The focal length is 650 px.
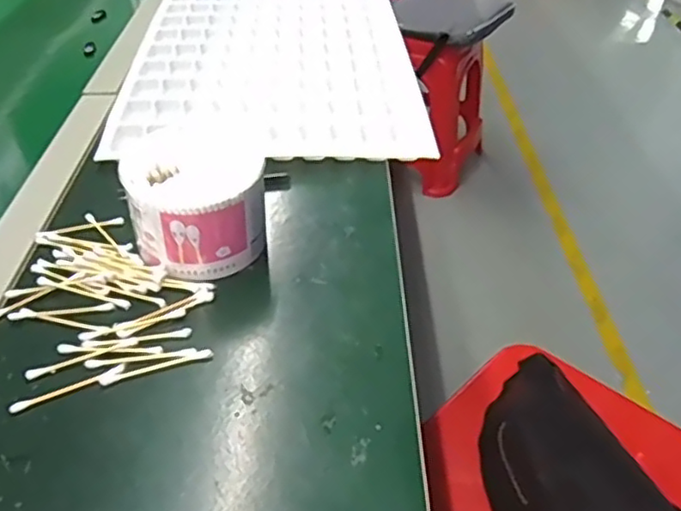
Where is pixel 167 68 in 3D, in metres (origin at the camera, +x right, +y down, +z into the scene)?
(-0.203, -0.219, 0.753)

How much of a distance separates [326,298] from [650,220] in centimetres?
169.6

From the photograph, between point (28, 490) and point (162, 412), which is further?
point (162, 412)

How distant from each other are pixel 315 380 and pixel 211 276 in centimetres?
12.3

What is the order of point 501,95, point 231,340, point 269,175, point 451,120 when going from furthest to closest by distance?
point 501,95 → point 451,120 → point 269,175 → point 231,340

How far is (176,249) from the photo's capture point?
1.595 ft

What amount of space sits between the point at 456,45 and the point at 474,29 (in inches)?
2.32

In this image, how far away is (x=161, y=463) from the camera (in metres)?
0.381

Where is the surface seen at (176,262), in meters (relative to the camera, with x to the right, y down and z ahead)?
(-0.125, 0.005, 0.493)

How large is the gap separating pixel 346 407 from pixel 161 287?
174mm

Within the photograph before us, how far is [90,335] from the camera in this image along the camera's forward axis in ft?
1.477

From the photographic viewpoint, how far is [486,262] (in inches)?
71.78

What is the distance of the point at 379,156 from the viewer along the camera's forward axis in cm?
64.2

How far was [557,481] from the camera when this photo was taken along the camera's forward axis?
0.625 metres

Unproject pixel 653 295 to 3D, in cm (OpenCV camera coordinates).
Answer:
(74.9, 9.7, 160.2)

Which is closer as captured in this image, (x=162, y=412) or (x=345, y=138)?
(x=162, y=412)

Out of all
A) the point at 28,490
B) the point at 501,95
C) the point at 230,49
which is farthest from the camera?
the point at 501,95

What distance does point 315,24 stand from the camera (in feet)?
2.875

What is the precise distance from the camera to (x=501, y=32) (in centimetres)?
240.9

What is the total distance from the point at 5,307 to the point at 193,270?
0.138 m

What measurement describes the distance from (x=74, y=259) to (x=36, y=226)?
70 mm

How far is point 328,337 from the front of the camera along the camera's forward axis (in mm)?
461

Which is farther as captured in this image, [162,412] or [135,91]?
[135,91]
